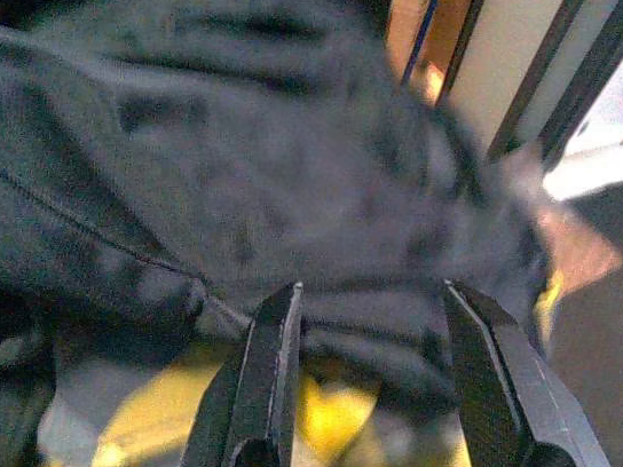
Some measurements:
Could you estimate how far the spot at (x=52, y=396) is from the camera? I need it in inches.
5.8 in
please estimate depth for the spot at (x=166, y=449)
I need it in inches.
5.4 in
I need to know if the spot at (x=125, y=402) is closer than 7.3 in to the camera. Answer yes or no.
Yes
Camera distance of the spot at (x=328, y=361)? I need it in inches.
5.5 in
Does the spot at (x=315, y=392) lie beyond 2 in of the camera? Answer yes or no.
Yes
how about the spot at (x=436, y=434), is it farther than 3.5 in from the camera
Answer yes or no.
Yes
